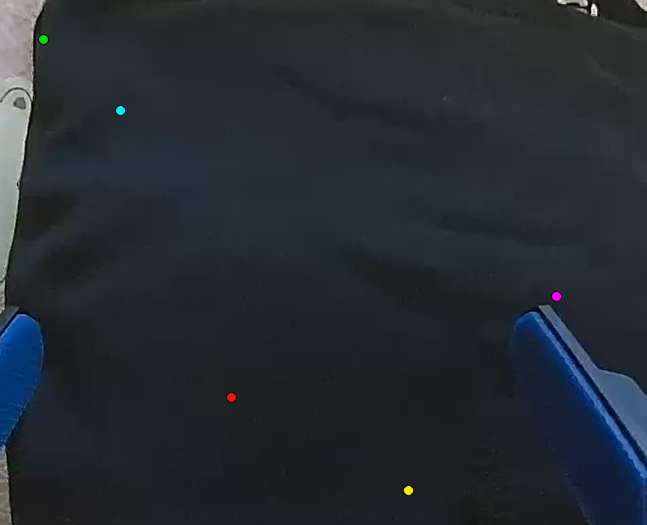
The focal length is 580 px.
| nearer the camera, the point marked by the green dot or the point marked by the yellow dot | point marked by the yellow dot |
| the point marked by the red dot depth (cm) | 13 |
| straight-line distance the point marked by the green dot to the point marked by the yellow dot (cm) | 17 |
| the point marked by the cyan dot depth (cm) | 16 |
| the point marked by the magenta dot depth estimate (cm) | 15 |
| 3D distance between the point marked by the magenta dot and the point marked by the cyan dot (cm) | 14 |
